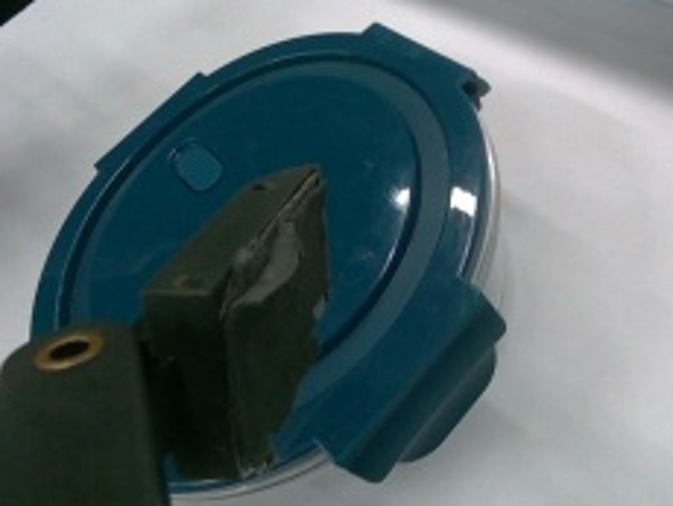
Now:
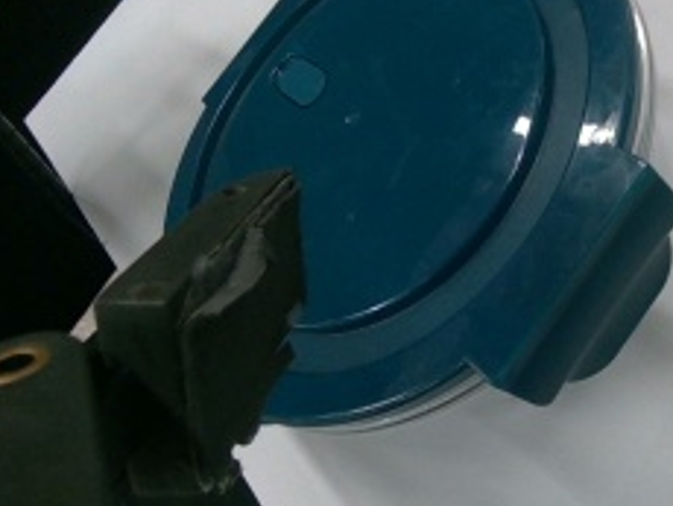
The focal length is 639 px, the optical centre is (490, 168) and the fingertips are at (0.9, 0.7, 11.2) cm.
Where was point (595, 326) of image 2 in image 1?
[425, 419]
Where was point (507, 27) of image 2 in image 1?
[387, 156]
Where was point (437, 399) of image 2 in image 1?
[284, 474]
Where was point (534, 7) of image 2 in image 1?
[410, 143]
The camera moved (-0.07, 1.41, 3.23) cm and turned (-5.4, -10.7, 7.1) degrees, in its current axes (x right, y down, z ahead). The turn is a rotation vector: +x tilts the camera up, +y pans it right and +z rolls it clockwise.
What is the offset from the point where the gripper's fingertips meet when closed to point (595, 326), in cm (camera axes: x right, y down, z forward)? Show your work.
Same point in image 1: (425, 419)
Lens distortion: small
Corrected for the turn = (425, 419) rotated by (5.4, 10.7, -7.1) degrees = (572, 351)
Parallax in y = 351 - 326 = 25 px
Pixels from centre = 351 - 168 = 183 px
Depth = (focal length × move down - pixels from centre × move ahead) / parallax = (639 × 1.41 - 183 × 3.23) / 25 = (900.99 - 591.09) / 25 = 309.9 / 25 = 12.4 cm
Right of the camera = (x - centre x) × depth / focal length = (595 - 490) × 12.4 / 639 = 2.0 cm
Down from the camera = (y - centre y) × depth / focal length = (326 - 168) × 12.4 / 639 = 3.1 cm
Offset = (right, down, depth) - fingertips = (2.0, 3.1, 12.4) - (0.9, 0.7, 11.2) = (1.1, 2.4, 1.2) cm
If I closed now, would that point be between the fingertips? no
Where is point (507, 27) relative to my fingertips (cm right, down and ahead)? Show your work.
Same point in image 1: (387, 156)
Lens distortion: small
Corrected for the turn = (387, 156) rotated by (5.4, 10.7, -7.1) degrees = (502, 101)
Parallax in y = 101 - 27 = 74 px
Pixels from centre = 101 - 168 = -67 px
Depth = (focal length × move down - pixels from centre × move ahead) / parallax = (639 × 1.41 - (-67) × 3.23) / 74 = (900.99 - (-216.41)) / 74 = 1117.4 / 74 = 15.1 cm
Right of the camera = (x - centre x) × depth / focal length = (507 - 490) × 15.1 / 639 = 0.4 cm
Down from the camera = (y - centre y) × depth / focal length = (27 - 168) × 15.1 / 639 = -3.3 cm
Offset = (right, down, depth) - fingertips = (0.4, -3.3, 15.1) - (0.9, 0.7, 11.2) = (-0.5, -4.0, 3.9) cm
If I closed now, would that point be between the fingertips? no
